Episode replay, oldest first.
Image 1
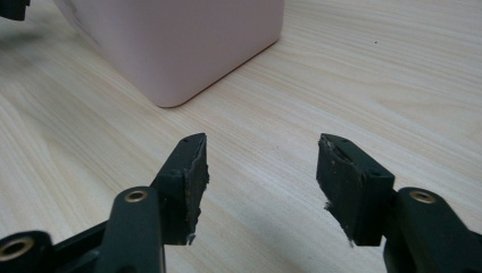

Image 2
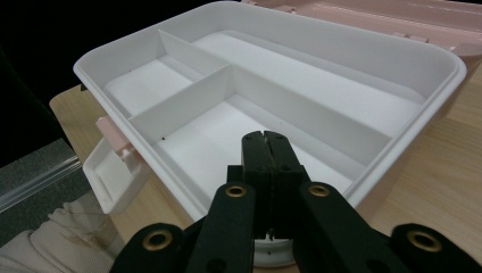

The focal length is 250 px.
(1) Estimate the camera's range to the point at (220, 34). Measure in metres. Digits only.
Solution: 0.257
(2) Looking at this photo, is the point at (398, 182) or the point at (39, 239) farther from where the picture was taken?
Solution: point at (39, 239)
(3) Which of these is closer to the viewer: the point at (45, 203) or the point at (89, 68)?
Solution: point at (89, 68)
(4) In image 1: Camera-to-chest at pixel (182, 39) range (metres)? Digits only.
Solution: 0.164
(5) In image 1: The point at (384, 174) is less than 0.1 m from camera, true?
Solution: Yes.
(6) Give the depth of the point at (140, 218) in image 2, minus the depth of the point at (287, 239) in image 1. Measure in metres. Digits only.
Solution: 0.103
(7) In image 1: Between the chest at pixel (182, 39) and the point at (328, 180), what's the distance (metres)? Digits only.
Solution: 0.130
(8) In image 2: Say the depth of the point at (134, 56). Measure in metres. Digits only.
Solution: 0.223
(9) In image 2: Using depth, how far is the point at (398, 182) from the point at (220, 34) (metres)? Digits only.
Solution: 0.224
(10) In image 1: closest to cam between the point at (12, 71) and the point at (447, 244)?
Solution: point at (447, 244)
